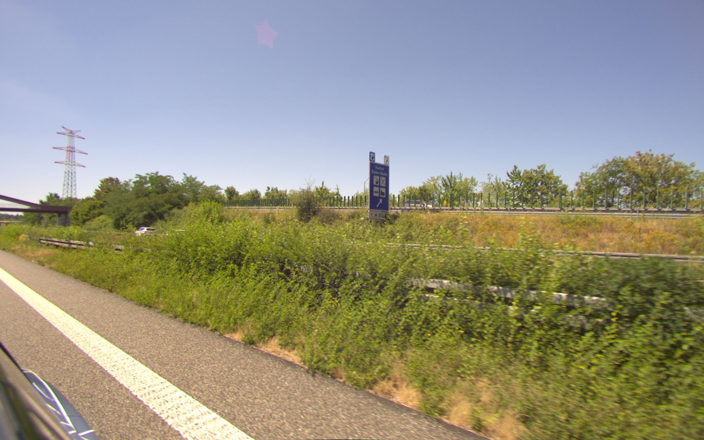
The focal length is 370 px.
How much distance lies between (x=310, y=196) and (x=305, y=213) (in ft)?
7.93

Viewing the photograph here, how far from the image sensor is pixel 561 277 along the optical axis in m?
3.51

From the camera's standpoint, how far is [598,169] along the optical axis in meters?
30.4

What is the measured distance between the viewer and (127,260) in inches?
383

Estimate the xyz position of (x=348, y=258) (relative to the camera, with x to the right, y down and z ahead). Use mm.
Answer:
(35, 575, 5479)

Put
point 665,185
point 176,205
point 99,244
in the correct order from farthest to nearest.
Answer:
point 176,205, point 665,185, point 99,244

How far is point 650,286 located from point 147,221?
75.5m

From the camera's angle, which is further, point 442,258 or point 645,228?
point 645,228

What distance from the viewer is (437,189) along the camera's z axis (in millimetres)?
42238

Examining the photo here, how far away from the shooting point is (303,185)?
43.9m

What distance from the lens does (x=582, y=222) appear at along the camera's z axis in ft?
76.7

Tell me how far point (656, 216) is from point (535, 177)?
43.1ft

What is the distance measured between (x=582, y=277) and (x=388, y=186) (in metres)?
31.7

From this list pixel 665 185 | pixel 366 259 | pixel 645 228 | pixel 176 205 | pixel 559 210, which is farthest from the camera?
pixel 176 205

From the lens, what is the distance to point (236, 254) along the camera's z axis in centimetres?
707

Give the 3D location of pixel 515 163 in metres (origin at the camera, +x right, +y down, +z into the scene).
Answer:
(16.26, -5.14, 35.13)

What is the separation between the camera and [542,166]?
3494 centimetres

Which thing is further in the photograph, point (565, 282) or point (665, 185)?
point (665, 185)

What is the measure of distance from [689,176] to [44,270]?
40.8 meters

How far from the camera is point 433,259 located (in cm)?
479

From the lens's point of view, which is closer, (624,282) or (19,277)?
(624,282)

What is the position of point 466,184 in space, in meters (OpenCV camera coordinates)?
(13.15, -3.62, 39.96)

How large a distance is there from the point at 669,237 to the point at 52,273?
27.4 m
